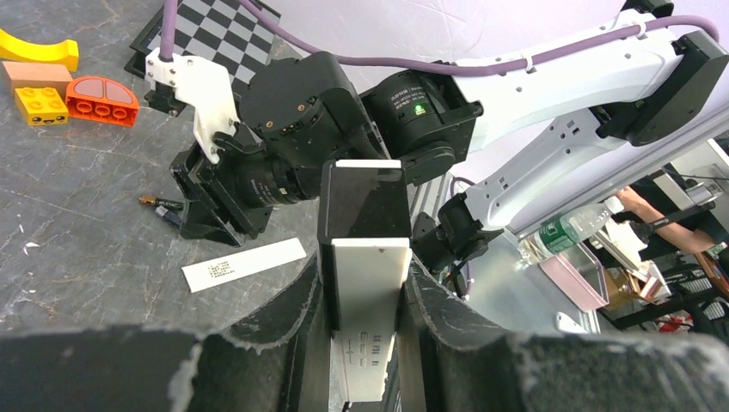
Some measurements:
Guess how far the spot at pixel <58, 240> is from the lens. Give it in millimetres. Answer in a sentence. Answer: The spot at pixel <58, 240> sits 326mm from the camera.
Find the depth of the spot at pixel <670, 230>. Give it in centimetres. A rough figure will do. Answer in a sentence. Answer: Looking through the camera, the spot at pixel <670, 230> is about 129cm away.
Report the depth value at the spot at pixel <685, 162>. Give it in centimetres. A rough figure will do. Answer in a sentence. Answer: The depth of the spot at pixel <685, 162> is 86cm.
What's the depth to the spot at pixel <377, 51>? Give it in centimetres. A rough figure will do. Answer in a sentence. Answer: The spot at pixel <377, 51> appears at a camera distance of 75cm.
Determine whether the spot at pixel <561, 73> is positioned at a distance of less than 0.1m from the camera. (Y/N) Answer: N
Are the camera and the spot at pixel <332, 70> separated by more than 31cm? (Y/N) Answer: N
